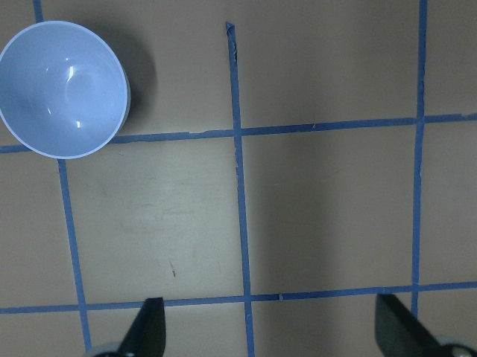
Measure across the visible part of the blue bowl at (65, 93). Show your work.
Real size ≈ 15.1 cm
Opposite edges: (65, 21), (65, 158)
Size in the image = 158 − 21 = 137 px
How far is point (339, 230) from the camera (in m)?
0.48
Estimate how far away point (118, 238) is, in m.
0.49
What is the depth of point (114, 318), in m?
0.51
